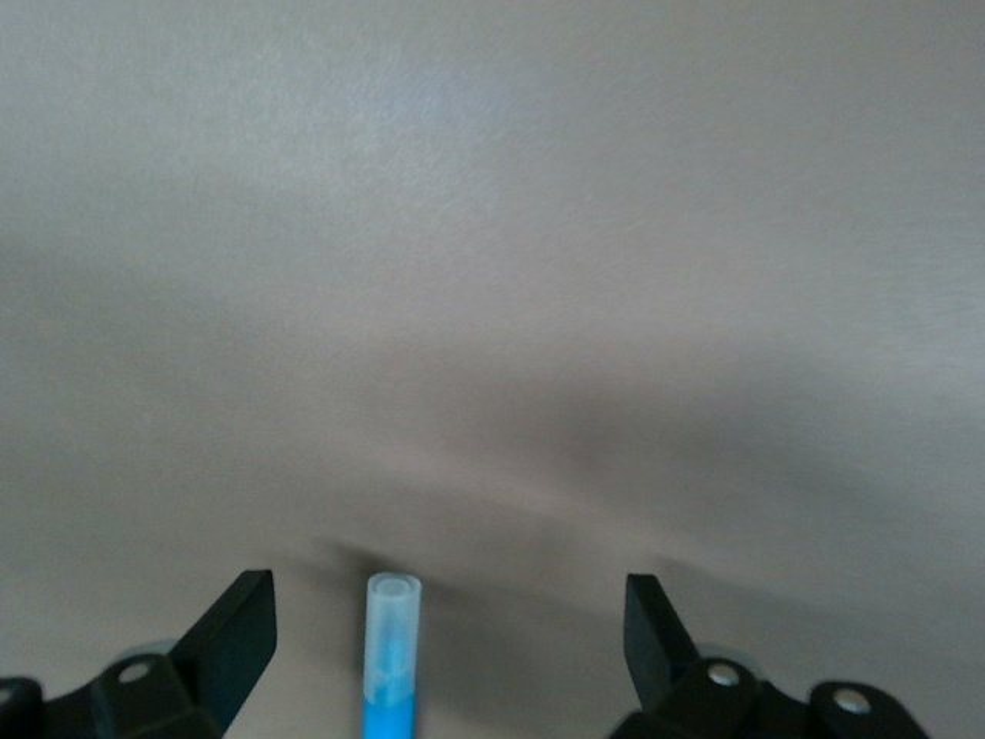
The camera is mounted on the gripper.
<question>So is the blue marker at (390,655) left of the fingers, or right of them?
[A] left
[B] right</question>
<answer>[A] left</answer>
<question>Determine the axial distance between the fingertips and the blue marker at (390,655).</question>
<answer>0.6 cm</answer>
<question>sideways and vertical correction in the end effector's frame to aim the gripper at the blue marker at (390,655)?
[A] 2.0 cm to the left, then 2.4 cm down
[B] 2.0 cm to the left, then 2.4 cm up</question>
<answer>[A] 2.0 cm to the left, then 2.4 cm down</answer>
